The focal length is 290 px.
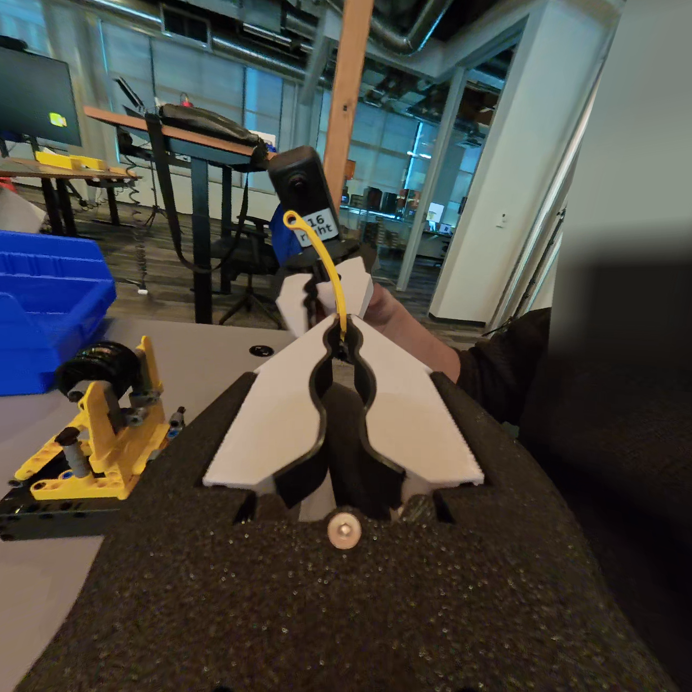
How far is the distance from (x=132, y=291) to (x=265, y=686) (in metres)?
2.81

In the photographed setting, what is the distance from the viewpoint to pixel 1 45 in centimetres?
368.8

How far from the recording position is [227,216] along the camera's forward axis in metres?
2.29

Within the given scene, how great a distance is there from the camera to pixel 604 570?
0.21 metres

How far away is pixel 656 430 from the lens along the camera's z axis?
21.0 cm

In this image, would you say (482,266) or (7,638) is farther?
(482,266)

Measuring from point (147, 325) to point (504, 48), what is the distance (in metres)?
3.71

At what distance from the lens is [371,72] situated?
4.22 meters

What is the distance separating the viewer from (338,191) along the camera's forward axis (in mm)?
2444

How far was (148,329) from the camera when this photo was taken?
0.41 meters

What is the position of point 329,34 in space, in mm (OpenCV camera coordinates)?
(-172, -3265, 3039)

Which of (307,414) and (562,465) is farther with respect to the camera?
(562,465)

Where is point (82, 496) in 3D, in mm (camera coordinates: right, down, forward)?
(-156, 89, 172)

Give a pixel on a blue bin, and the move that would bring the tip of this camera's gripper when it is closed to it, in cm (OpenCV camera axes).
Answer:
(48, 299), offset (-39.5, -4.7, 23.3)

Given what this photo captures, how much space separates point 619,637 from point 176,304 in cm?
256.4

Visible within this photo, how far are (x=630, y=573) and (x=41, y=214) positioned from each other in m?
3.37

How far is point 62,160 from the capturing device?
290.7cm

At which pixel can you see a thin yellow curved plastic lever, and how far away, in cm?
(329, 262), 13.7 cm

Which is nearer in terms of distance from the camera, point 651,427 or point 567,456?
point 651,427
